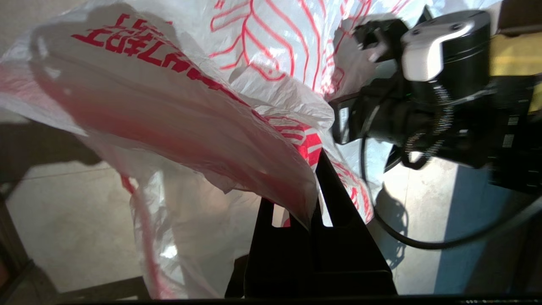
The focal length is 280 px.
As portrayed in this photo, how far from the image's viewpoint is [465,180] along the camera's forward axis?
33.20 inches

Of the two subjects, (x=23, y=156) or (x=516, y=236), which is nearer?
(x=23, y=156)

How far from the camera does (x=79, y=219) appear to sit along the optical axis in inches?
22.75

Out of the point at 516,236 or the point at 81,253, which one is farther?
the point at 516,236

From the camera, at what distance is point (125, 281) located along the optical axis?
643 mm

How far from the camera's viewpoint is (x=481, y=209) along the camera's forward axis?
0.901 meters

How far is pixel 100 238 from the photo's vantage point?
600 millimetres

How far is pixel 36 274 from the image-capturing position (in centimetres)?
58.7

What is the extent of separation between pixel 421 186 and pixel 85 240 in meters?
0.874

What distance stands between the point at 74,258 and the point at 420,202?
2.984 feet

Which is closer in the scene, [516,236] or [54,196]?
[54,196]

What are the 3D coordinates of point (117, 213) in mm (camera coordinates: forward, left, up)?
(594, 328, -126)

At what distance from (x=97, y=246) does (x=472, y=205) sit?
1075mm

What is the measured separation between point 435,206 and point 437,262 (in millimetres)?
224

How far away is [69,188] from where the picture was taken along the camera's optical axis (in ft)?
1.821

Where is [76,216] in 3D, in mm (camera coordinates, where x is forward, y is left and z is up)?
(575, 404, -129)

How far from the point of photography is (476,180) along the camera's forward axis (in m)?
0.856
